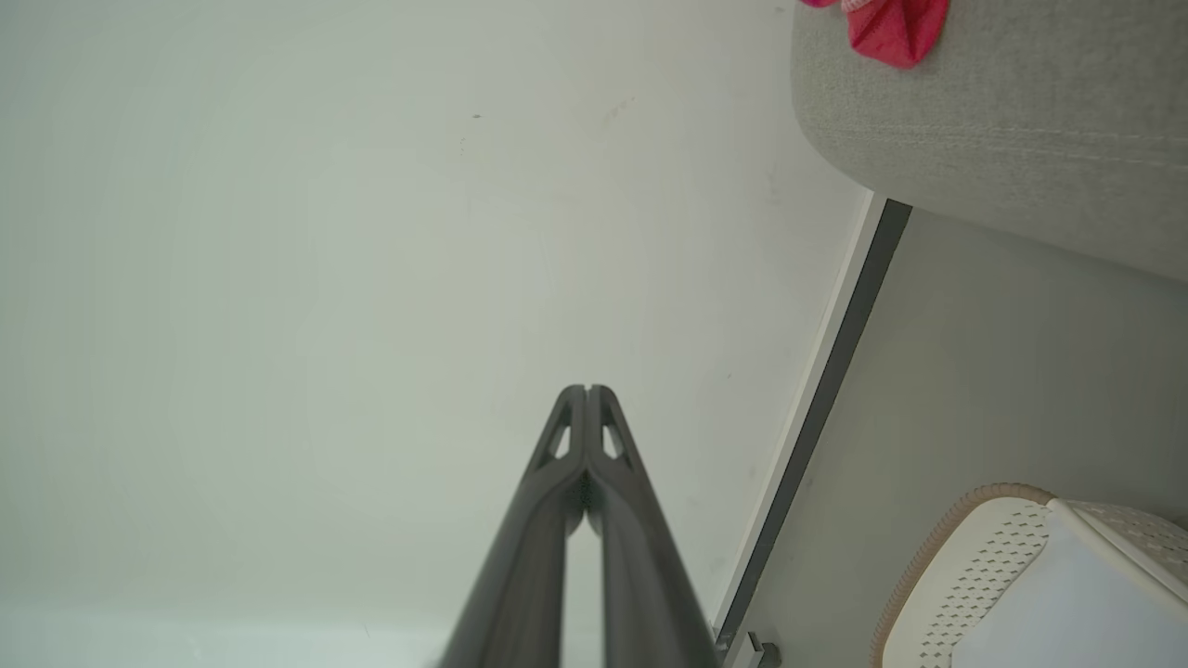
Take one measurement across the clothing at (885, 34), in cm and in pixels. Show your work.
True size ~ 3.6 cm
Endpoints: (849, 34), (938, 34)
Apparent size = 938 - 849 = 89 px
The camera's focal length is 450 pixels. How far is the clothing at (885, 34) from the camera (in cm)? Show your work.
Distance = focal length * true size / apparent size = 450 * 3.6 / 89 = 18.2 cm
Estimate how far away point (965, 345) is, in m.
0.535
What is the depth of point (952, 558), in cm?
37.6
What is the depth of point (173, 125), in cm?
51.6
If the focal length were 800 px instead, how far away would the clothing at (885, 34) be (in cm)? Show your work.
Distance = focal length * true size / apparent size = 800 * 3.6 / 89 = 32.4 cm
